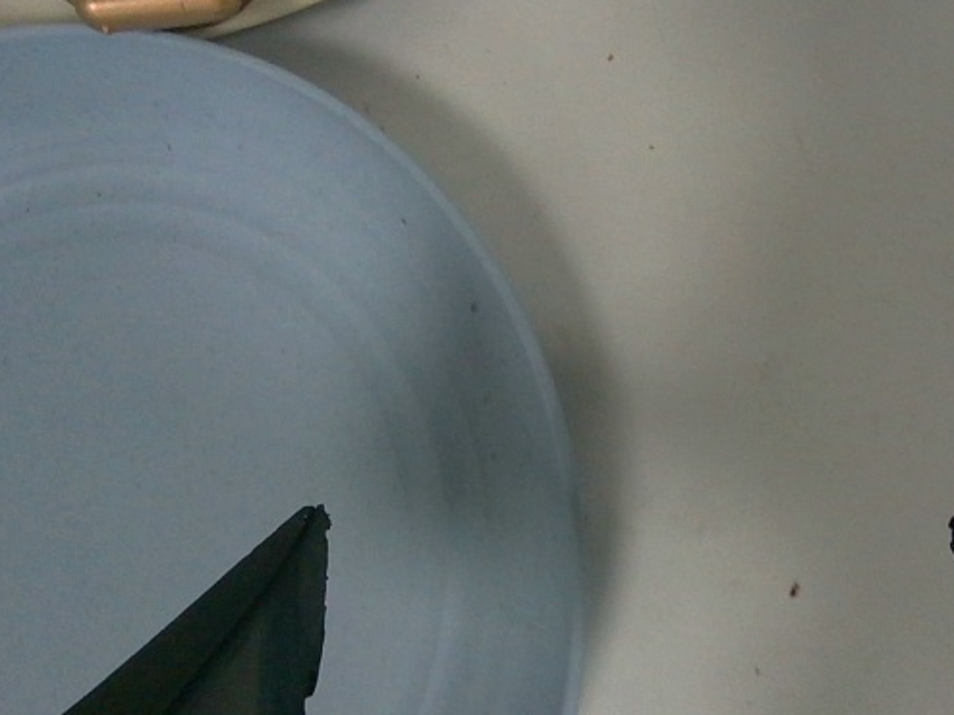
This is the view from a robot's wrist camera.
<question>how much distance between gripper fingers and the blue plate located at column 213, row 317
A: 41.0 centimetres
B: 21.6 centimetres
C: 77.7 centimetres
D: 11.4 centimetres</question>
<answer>D: 11.4 centimetres</answer>
